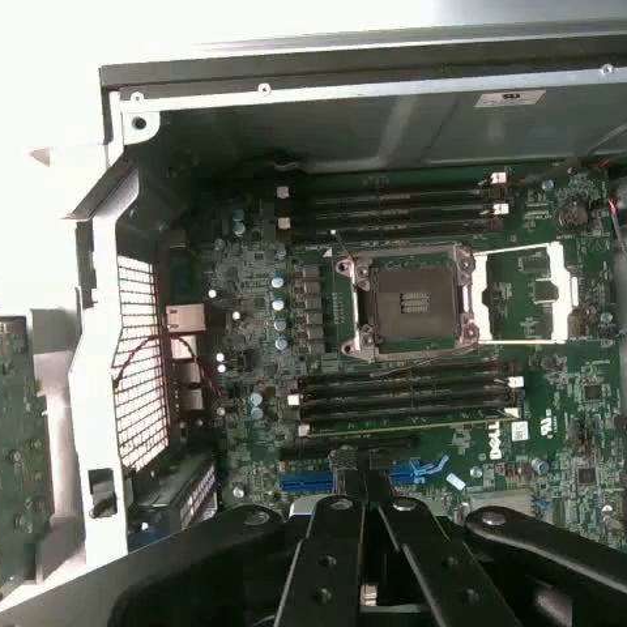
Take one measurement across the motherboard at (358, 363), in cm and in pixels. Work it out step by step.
Physical span ≈ 29.0 cm
Opposite edges: (199, 369), (618, 354)
Span in the image = √((618 − 199)² + (369 − 354)²) = 419 px
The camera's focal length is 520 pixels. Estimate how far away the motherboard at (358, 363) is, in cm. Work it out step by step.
Distance from the camera = focal length × physical span / span in the image = 520 × 29.0 / 419 = 36.0 cm
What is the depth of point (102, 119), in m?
0.20
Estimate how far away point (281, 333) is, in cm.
35.1
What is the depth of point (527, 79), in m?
0.21
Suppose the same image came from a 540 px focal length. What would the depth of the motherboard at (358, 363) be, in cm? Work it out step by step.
Distance from the camera = focal length × physical span / span in the image = 540 × 29.0 / 419 = 37.4 cm
